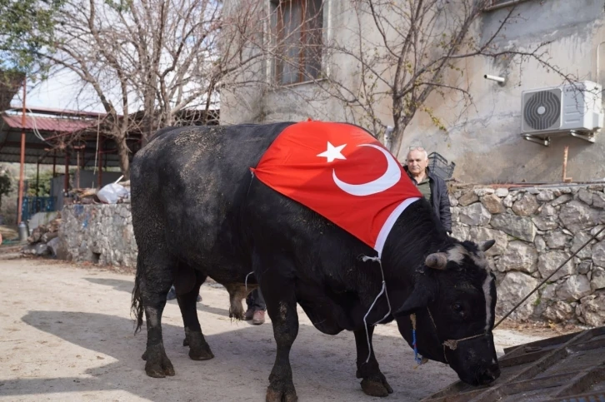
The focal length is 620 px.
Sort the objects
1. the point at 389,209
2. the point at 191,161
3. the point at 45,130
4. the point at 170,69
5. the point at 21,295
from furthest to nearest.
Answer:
the point at 45,130 > the point at 170,69 > the point at 21,295 > the point at 191,161 > the point at 389,209

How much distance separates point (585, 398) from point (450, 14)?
27.2ft

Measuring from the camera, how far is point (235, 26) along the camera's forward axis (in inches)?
493

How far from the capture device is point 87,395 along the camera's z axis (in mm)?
4477

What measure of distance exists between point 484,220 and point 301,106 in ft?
19.2

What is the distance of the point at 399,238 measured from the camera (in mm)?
4086

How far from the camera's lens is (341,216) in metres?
4.23

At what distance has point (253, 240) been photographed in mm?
4691

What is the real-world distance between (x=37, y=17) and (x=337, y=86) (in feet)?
21.2

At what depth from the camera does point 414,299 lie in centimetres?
365

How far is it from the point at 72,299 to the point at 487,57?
7.27 m

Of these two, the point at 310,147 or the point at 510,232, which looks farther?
the point at 510,232

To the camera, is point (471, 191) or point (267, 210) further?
point (471, 191)

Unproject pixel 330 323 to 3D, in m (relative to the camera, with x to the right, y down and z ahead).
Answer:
(0.20, 0.89, 4.50)

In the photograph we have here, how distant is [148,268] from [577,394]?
3.84 metres

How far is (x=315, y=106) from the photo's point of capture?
40.7ft

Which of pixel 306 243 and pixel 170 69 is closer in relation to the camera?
pixel 306 243

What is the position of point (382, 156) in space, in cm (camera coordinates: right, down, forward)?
(59, -33, 459)

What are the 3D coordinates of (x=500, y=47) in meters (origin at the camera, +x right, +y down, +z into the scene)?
(3.10, -2.40, 9.69)

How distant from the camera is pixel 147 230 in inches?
224

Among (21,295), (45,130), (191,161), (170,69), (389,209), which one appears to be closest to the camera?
(389,209)

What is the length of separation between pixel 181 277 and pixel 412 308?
286cm

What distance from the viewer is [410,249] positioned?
4.00m
